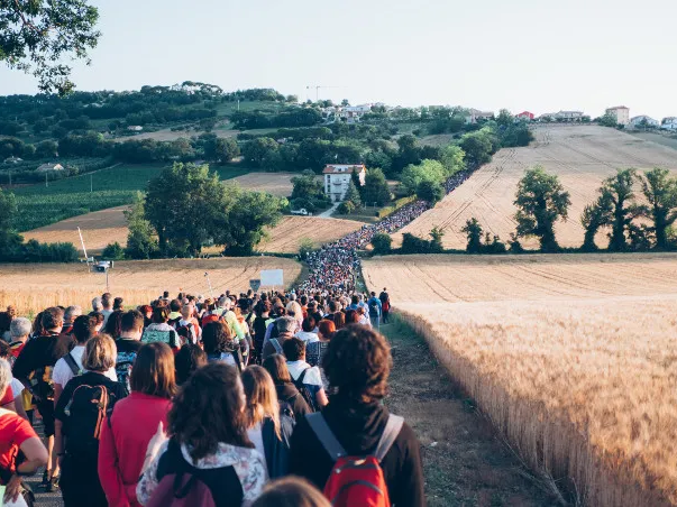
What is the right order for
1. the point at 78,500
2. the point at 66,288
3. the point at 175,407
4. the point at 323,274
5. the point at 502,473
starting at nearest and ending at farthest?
the point at 175,407
the point at 78,500
the point at 502,473
the point at 66,288
the point at 323,274

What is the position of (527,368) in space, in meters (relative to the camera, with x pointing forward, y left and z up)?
(9.23, -2.59, -1.58)

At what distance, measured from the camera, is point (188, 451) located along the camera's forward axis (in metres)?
3.67

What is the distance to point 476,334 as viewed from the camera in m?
13.6

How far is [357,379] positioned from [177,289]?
41.6 meters

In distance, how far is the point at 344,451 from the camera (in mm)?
3517

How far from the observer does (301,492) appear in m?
2.24

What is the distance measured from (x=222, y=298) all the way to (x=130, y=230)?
5461 centimetres

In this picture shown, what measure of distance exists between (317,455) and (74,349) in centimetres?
371

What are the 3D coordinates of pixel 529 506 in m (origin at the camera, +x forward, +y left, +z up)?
(6.92, -1.97, -2.61)

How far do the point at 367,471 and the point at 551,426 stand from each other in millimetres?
4481

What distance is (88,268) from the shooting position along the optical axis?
179 feet

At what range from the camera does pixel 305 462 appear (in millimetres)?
3564

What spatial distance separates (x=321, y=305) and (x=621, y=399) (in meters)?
10.4

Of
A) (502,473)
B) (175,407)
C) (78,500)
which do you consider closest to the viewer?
(175,407)

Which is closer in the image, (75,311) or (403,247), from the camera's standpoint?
(75,311)

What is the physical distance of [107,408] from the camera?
17.4 ft

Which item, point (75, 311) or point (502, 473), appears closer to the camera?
point (502, 473)

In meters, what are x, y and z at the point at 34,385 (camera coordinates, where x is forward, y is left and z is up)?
(7.37, 3.33, -1.44)

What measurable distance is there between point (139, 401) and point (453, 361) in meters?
8.33

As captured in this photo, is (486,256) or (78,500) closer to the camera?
(78,500)

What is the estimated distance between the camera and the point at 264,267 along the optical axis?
57.0 metres

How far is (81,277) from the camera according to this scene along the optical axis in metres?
50.4
